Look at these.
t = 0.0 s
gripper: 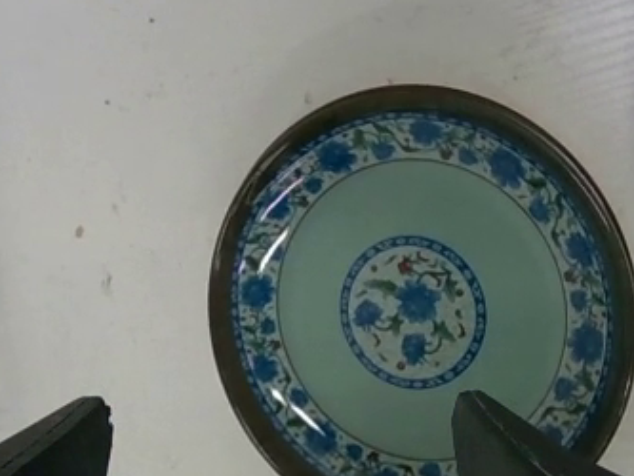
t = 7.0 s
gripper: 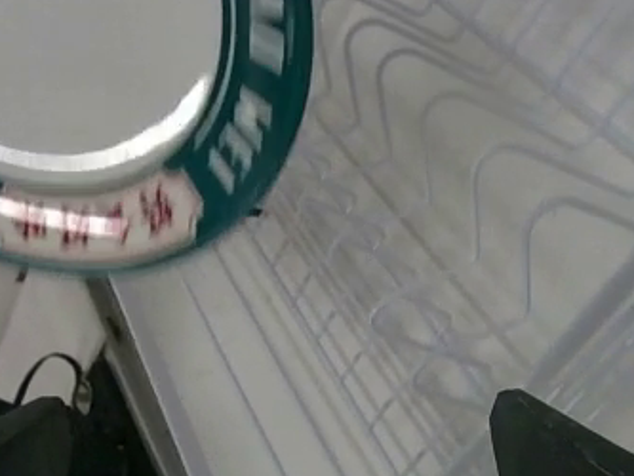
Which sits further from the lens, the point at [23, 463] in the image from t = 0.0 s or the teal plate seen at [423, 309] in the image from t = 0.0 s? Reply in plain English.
Between the teal plate seen at [423, 309] in the image from t = 0.0 s and the point at [23, 463] in the image from t = 0.0 s, the greater distance from the camera belongs to the teal plate seen at [423, 309] in the image from t = 0.0 s.
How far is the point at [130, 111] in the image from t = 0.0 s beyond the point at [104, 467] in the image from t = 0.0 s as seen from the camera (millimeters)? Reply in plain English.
Along the optical axis, the point at [130, 111] in the image from t = 0.0 s is offset behind the point at [104, 467] in the image from t = 0.0 s by 186 mm.
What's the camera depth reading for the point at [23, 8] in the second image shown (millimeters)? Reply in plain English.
The z-distance from the camera to the point at [23, 8] in the second image shown is 198 mm.
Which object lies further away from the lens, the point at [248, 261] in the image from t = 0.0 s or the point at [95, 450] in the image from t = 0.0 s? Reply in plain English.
Of the pair the point at [248, 261] in the image from t = 0.0 s and the point at [95, 450] in the image from t = 0.0 s, the one farther out is the point at [248, 261] in the image from t = 0.0 s.
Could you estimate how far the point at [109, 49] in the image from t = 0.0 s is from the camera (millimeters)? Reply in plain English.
The distance between the camera and the point at [109, 49] in the image from t = 0.0 s comes out to 327 mm.
